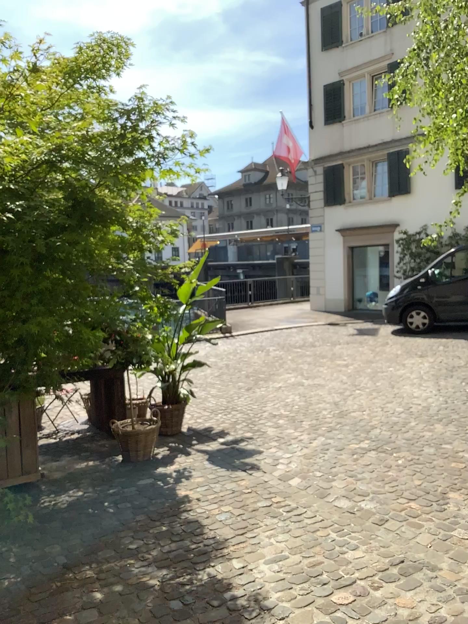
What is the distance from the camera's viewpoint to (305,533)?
120 inches

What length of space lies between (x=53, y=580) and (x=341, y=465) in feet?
7.49

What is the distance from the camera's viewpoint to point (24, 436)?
12.8ft

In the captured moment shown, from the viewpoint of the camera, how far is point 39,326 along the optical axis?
9.07 ft

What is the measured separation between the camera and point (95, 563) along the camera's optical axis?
2801mm

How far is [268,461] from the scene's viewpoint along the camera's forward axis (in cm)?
432

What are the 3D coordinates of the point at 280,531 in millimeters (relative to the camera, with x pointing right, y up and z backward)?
(268, -1306, -3096)

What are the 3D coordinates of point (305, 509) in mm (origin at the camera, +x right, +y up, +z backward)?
(450, -1286, -3383)

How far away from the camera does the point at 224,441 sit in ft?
16.0

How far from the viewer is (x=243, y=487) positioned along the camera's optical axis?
3797mm

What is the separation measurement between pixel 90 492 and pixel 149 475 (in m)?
0.48

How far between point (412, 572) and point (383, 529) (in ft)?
1.52

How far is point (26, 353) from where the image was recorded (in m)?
2.90

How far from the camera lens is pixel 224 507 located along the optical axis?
3480 millimetres

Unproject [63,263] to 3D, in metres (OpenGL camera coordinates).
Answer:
(-0.93, 0.25, -2.85)
